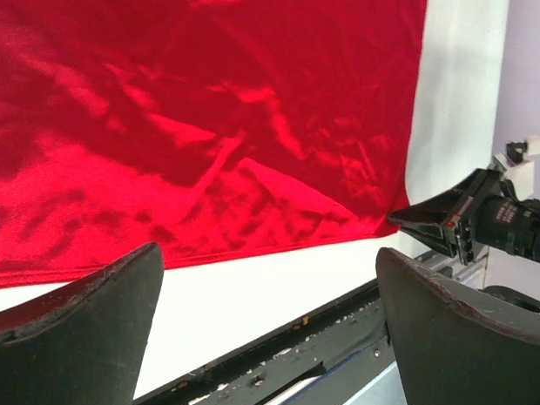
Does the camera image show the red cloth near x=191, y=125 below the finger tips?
no

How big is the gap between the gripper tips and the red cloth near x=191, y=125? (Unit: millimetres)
152 millimetres

